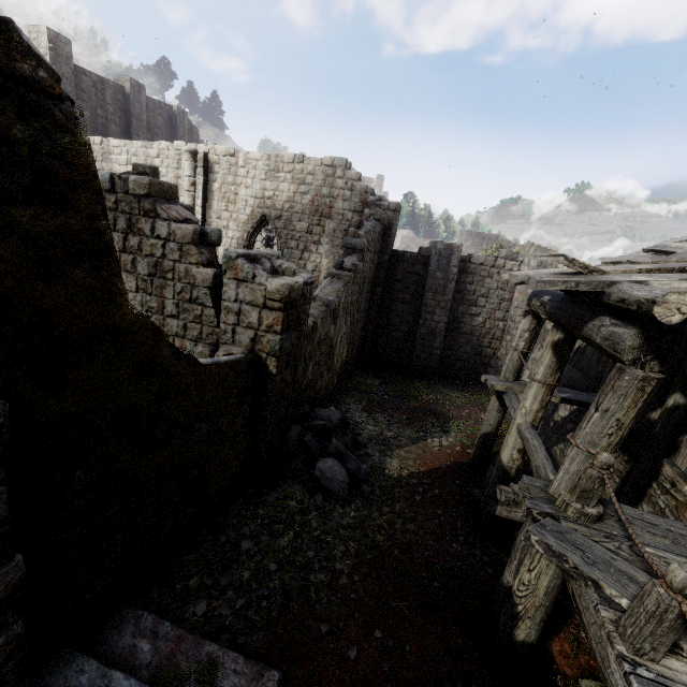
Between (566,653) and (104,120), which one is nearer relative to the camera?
(566,653)

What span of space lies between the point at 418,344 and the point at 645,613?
14.5 m

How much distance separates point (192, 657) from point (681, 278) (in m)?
7.31

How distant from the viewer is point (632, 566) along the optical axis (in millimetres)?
3273

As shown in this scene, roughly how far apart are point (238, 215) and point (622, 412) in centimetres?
1717

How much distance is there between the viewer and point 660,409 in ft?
20.0

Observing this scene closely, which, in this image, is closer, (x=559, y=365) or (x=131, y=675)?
(x=131, y=675)

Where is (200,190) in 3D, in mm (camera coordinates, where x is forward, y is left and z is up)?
(16984, 7086, 7563)

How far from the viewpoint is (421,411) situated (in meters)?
12.6

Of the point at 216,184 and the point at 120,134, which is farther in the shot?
the point at 120,134

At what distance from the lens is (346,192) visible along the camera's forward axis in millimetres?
15297

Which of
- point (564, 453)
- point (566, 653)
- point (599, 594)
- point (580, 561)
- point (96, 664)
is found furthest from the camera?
point (564, 453)

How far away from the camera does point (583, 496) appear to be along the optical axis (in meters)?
3.96

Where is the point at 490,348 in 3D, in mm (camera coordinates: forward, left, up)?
(17078, -7285, -240)

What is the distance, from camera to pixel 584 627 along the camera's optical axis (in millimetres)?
2977

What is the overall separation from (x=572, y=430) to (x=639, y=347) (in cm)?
641

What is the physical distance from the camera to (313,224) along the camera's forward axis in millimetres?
16031

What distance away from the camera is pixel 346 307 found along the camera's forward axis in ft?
40.0

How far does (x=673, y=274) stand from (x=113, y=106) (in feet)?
98.4

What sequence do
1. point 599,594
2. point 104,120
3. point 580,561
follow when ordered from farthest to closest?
point 104,120 > point 580,561 > point 599,594

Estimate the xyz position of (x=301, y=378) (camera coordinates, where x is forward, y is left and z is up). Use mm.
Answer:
(8977, 1108, -912)

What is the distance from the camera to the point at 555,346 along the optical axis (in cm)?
588

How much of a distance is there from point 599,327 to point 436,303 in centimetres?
1203
